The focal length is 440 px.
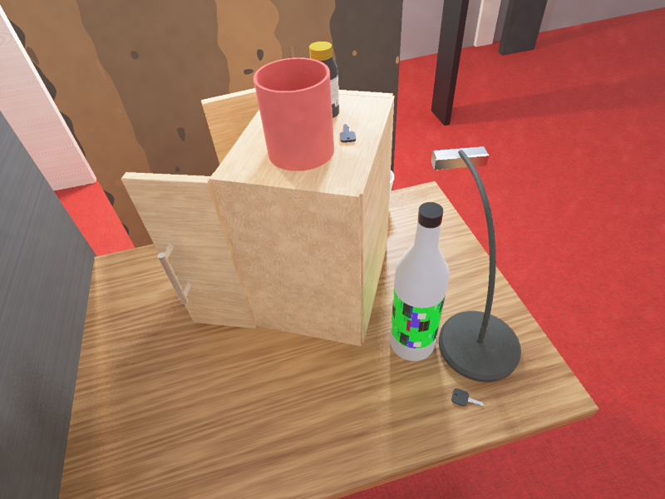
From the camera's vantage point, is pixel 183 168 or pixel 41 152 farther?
pixel 41 152

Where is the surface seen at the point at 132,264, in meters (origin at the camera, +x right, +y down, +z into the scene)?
(-0.420, 0.031, 0.916)

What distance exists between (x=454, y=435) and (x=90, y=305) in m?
0.70

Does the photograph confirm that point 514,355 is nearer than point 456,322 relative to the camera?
Yes

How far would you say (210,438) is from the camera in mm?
657

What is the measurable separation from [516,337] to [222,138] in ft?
1.96

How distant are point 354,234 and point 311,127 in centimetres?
14.3

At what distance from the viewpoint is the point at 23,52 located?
191.9 centimetres

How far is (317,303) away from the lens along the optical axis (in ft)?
2.26

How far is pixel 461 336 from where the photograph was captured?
733 millimetres

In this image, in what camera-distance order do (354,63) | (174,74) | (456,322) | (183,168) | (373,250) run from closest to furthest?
(373,250) → (456,322) → (174,74) → (354,63) → (183,168)

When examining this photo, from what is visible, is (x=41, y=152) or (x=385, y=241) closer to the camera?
(x=385, y=241)

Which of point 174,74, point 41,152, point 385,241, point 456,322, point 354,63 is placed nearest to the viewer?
point 456,322

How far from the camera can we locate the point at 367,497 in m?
1.28

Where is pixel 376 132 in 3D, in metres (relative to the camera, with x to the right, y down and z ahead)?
(0.060, -0.161, 0.603)

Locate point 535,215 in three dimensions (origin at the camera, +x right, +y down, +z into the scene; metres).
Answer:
(0.956, -0.158, 2.053)

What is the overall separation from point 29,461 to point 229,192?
438 millimetres

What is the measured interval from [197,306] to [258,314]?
106 mm

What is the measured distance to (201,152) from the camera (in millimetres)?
1150

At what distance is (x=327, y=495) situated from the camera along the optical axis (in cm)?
59.6

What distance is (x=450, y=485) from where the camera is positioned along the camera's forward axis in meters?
1.29

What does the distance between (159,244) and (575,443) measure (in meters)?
1.37

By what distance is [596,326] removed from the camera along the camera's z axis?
1629 millimetres
